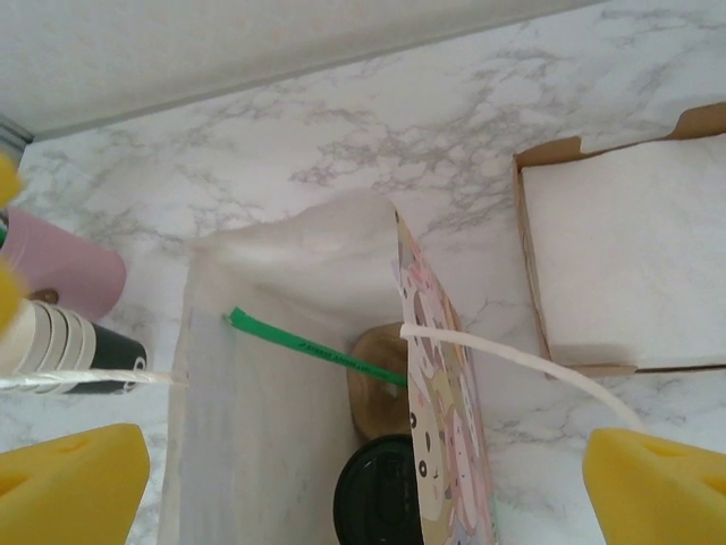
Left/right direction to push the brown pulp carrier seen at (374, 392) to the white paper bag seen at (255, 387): left.
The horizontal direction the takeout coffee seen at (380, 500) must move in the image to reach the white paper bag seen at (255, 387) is left.
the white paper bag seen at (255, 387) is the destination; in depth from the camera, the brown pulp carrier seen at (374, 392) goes closer
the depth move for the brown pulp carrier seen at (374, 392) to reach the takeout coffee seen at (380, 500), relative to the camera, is closer
